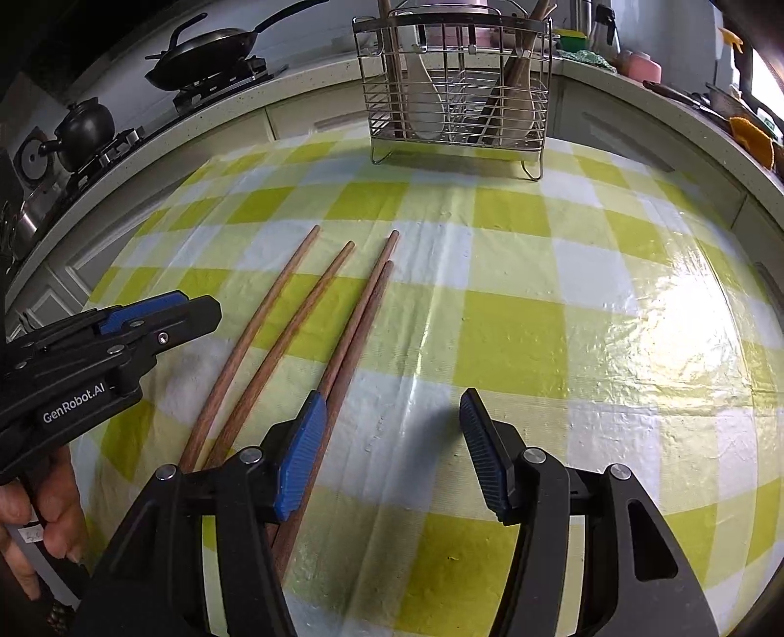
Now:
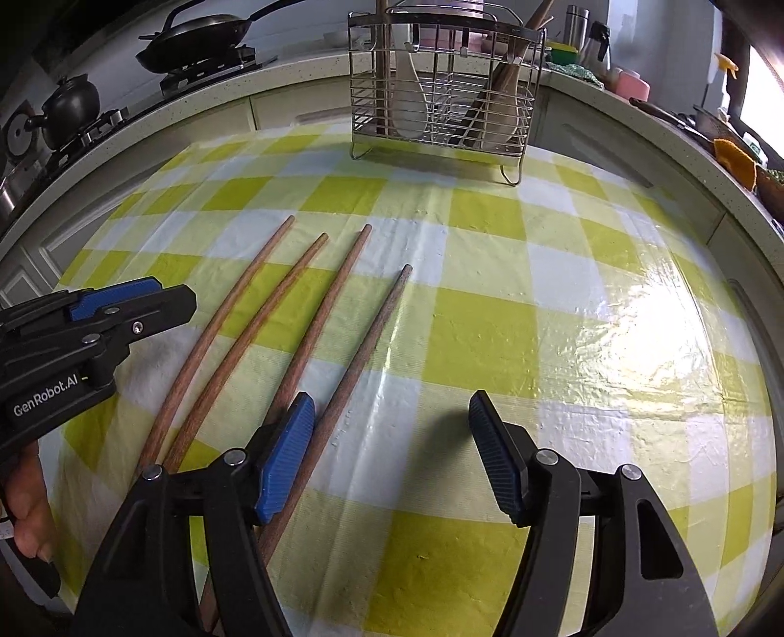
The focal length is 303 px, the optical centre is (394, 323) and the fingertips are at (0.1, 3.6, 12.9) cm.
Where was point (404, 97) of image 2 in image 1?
[418, 99]
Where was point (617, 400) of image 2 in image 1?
[647, 397]
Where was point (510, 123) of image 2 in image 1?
[527, 118]
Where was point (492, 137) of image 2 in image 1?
[510, 134]
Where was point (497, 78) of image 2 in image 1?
[509, 73]
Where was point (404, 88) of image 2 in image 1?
[418, 90]
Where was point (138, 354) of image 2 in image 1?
[172, 368]
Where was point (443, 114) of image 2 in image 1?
[459, 113]
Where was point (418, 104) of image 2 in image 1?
[433, 105]
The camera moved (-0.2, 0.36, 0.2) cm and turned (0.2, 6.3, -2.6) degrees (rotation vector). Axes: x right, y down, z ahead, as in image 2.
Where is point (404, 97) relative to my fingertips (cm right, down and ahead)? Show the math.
Same point in image 1: (418, 99)
Lens distortion: too large to triangulate
Depth ≈ 21.0 cm
Right of the camera ≈ 0.9 cm
Down from the camera ≈ -19.8 cm
From the fingertips = (right, down, depth) − fingertips = (0.9, -19.8, 21.0) − (0.1, 3.6, 12.9) = (0.8, -23.4, 8.1) cm
Would closing now pinch that exact spot? no
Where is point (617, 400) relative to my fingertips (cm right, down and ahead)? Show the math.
Same point in image 1: (647, 397)
Lens distortion: too large to triangulate
Depth ≈ 12.5 cm
Right of the camera ≈ 11.9 cm
Down from the camera ≈ 4.1 cm
From the fingertips = (right, down, depth) − fingertips = (11.9, 4.1, 12.5) − (0.1, 3.6, 12.9) = (11.8, 0.5, -0.4) cm
Would closing now pinch that exact spot? no
